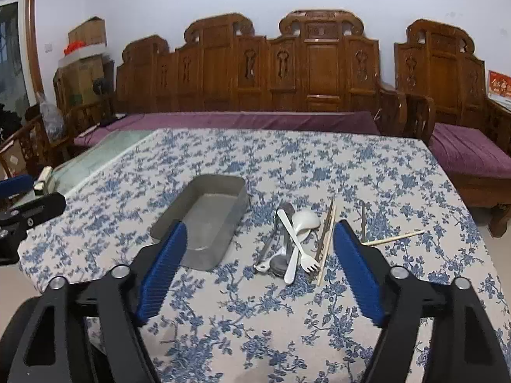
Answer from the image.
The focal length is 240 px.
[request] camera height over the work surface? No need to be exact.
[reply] 12 inches
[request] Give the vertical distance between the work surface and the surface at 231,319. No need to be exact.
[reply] 0 inches
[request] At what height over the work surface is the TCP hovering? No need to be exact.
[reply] 9 inches
